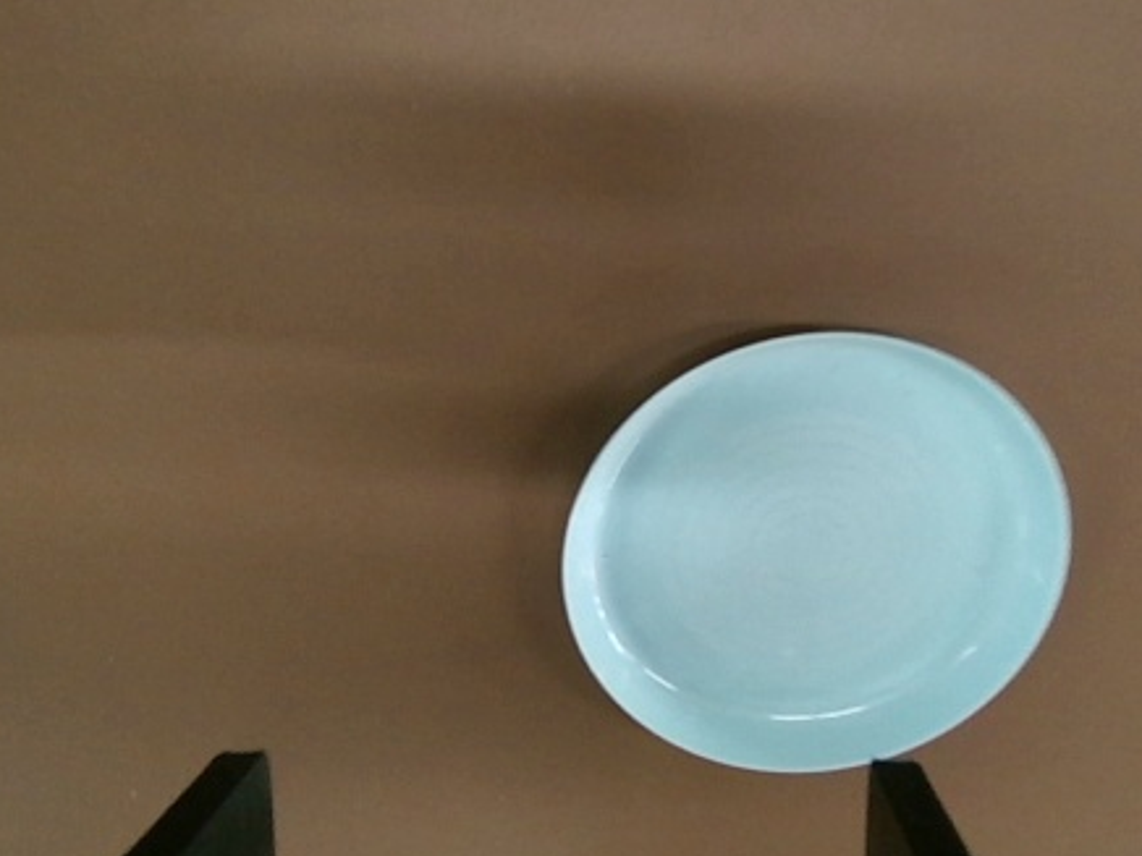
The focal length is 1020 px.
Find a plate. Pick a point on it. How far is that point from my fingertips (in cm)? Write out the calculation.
Where the fingertips would meet: pixel (581, 784), depth ≈ 16.4 cm
Plate: pixel (818, 535), depth ≈ 38.3 cm
Ahead = object depth - fingertip depth = 38.3 - 16.4 = 21.9 cm
Right of the fingertips ≈ 7.5 cm
Down from the fingertips ≈ -1.4 cm
Total distance = √(ahead² + right² + down²) = √(21.9² + 7.5² + (-1.4)²) = 23.2 cm
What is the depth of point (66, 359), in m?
0.352
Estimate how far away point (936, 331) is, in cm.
35.4
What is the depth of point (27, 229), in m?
0.334
